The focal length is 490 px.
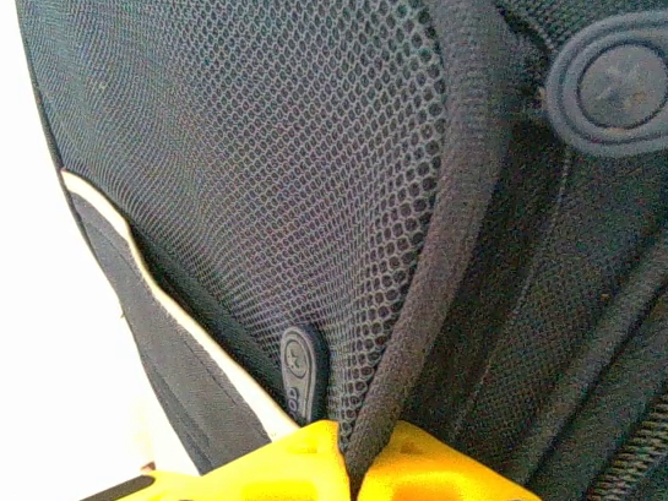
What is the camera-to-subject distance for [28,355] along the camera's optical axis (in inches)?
20.89

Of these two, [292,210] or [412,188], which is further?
[292,210]

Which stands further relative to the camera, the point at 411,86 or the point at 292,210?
the point at 292,210

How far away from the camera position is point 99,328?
57.5cm

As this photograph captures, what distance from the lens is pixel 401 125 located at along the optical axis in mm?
68

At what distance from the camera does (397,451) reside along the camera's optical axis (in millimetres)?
78

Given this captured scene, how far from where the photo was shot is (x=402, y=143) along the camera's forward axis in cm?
6.9

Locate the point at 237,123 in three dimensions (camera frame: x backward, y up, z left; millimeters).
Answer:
(-101, 26, 20)

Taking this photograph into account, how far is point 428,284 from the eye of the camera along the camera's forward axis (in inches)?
2.67

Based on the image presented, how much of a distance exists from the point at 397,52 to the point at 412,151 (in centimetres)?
1.3

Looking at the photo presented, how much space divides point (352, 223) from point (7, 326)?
561 mm

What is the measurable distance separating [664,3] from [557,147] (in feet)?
0.067

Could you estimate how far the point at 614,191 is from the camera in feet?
0.226

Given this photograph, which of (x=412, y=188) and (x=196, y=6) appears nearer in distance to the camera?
(x=412, y=188)

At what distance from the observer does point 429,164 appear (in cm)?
6.6

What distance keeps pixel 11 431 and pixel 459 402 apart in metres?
0.600

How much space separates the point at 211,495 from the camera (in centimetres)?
6.5

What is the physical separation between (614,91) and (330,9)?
4.2 cm

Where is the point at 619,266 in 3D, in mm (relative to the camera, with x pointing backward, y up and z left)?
(-73, -2, -44)

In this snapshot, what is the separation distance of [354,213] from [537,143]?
0.099 feet

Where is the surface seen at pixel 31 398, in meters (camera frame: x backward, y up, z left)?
(-0.536, -0.164, 0.333)
